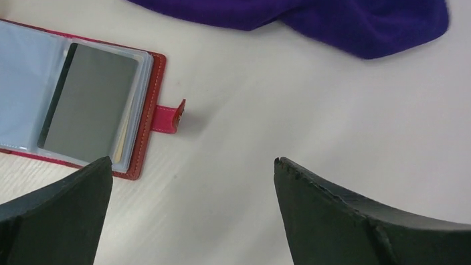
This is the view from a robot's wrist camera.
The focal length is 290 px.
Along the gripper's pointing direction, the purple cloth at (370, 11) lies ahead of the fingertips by 140 mm.
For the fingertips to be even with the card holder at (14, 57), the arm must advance 110 mm.
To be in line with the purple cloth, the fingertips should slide 144 mm right.
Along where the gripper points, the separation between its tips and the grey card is 72 mm.
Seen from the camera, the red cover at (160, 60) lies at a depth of 237 mm.
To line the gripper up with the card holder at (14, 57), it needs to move 144 mm left.
